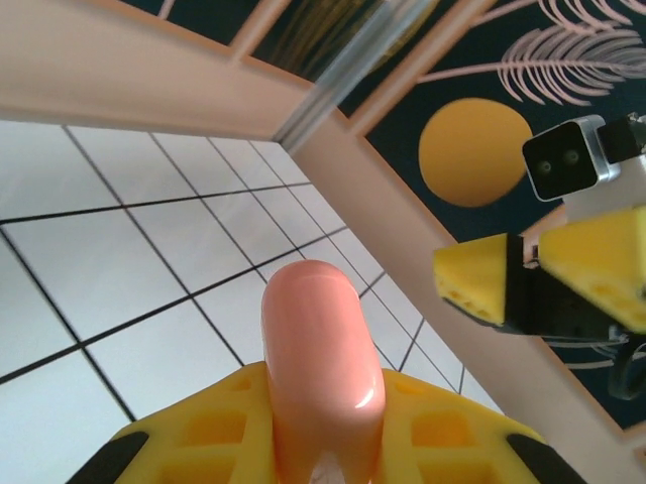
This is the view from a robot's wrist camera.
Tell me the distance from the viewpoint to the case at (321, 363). The case at (321, 363) sits about 2.6 in away.
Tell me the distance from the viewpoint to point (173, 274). Point (173, 274) sits about 13.3 in away.
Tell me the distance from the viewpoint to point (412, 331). Point (412, 331) sits about 23.6 in away.
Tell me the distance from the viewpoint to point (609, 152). Point (609, 152) sits about 8.8 in away.
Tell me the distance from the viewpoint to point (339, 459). Point (339, 459) sits about 2.6 in away.
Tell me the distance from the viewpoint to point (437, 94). Point (437, 94) sits about 26.2 in away.
